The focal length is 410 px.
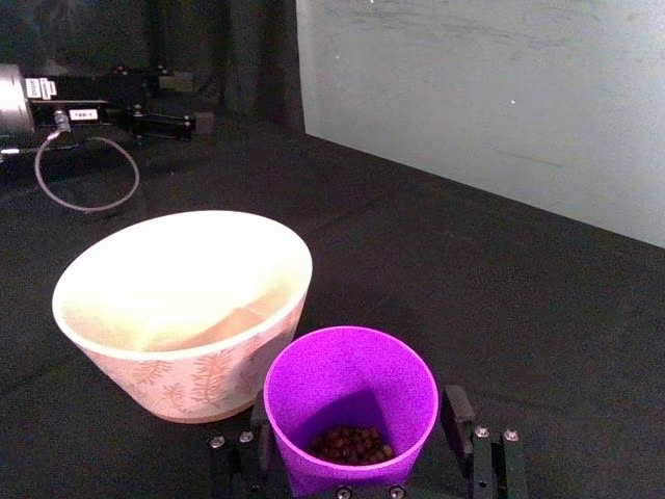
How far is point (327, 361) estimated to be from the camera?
0.163m

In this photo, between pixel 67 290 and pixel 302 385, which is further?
pixel 67 290

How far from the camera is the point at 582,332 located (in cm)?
30.1

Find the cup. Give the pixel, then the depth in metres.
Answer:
[353, 390], 0.169 metres

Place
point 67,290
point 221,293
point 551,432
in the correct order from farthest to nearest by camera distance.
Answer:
point 221,293 → point 551,432 → point 67,290

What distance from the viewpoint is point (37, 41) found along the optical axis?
669 millimetres

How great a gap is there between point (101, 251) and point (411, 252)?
0.257 meters

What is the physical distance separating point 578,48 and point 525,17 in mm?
96

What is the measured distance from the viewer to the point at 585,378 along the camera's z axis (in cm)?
26.4

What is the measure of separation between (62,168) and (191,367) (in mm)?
472

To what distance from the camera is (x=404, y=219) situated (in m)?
0.432

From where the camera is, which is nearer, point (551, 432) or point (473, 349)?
point (551, 432)

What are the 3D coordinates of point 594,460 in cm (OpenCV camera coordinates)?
(14.1, 11.3, 21.7)

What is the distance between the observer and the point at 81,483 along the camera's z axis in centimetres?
19.4

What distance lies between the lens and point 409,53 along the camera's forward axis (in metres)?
0.787

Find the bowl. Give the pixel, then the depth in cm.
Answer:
(188, 364), 17.0 cm

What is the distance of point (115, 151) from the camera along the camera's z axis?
1.827ft

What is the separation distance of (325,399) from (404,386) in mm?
33

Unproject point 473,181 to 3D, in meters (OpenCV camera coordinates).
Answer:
(0.282, -0.137, 0.811)
